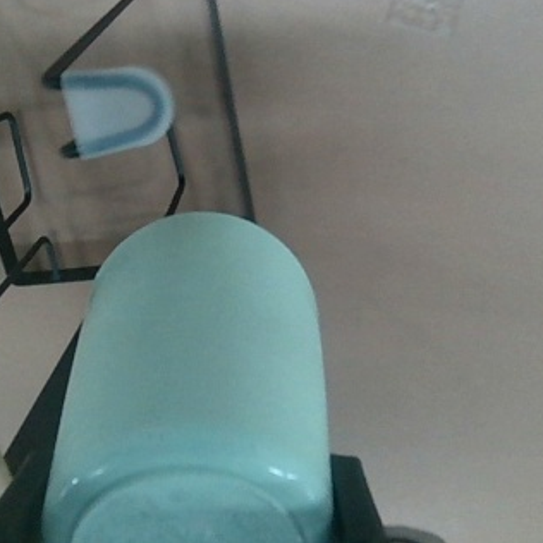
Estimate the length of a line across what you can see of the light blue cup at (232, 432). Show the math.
Physical size ≈ 5.8 cm
Edges: (61, 432), (327, 432)
Size in the image = 327 - 61 = 266 px
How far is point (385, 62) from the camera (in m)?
0.293
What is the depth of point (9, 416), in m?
0.398
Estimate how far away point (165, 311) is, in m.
0.162
